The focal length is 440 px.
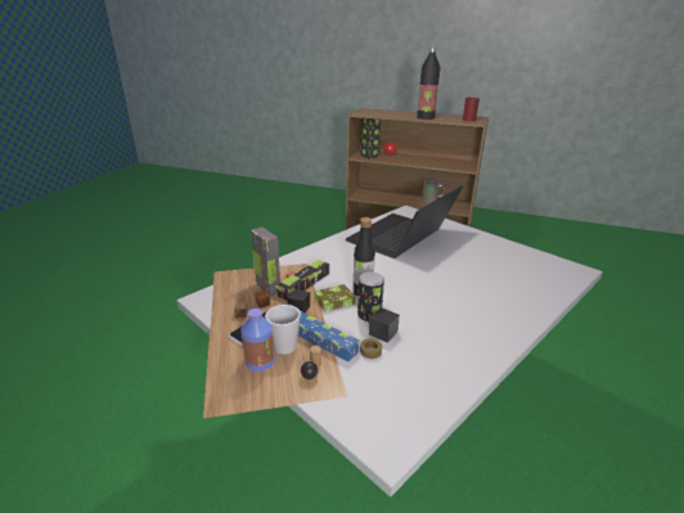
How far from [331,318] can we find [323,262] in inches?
9.44

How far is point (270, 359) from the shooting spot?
0.99 meters

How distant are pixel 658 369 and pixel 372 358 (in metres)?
1.60

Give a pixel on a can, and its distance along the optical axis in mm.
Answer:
(369, 295), 1109 mm

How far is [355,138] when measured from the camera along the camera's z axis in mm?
2371

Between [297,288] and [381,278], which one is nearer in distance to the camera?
[381,278]

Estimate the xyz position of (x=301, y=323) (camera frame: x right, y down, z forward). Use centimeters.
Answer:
(-10.1, 16.7, 108.3)

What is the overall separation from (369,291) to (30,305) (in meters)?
2.08

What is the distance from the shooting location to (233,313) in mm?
1182

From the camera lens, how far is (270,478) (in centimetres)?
142.7

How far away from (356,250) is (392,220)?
555mm

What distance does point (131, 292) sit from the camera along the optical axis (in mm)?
2388

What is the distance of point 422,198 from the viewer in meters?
2.41

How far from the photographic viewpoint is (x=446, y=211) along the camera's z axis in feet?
5.24

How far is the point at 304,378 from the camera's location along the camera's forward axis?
0.97 meters

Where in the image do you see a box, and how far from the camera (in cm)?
(328,337), 103.6 cm

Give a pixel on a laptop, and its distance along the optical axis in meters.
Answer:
(417,232), 1.467 meters

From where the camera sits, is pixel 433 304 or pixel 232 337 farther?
pixel 433 304

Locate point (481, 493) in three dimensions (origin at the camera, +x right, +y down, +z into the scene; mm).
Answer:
(446, 757, 1401)
